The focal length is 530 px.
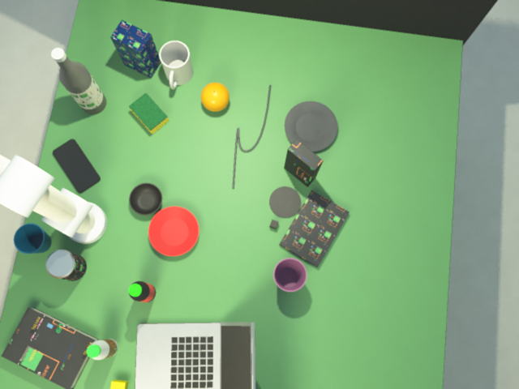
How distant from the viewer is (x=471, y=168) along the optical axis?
219.3 centimetres

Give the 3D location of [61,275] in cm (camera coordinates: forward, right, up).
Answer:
(136.0, -50.6, -20.6)

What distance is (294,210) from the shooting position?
151.3 centimetres

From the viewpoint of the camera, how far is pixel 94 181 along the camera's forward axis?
1.521 metres

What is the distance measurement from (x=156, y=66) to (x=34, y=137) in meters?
0.880

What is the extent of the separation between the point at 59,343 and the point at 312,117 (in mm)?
935

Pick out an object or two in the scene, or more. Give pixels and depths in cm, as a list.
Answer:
- plate (311,125): 157.2 cm
- coaster (285,202): 151.8 cm

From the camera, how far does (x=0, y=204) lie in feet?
7.007

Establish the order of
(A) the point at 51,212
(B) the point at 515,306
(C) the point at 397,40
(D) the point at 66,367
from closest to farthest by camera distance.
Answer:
1. (A) the point at 51,212
2. (D) the point at 66,367
3. (C) the point at 397,40
4. (B) the point at 515,306

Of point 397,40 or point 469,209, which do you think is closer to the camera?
point 397,40

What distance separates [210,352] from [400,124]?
0.850 metres

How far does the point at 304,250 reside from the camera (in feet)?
4.845

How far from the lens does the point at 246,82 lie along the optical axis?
1605 millimetres

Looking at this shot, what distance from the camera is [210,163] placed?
154.6 cm

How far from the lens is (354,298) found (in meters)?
1.463

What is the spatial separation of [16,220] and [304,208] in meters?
1.258

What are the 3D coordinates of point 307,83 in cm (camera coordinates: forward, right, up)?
(160.7, 14.5, 33.6)

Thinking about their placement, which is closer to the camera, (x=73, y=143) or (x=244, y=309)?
(x=244, y=309)
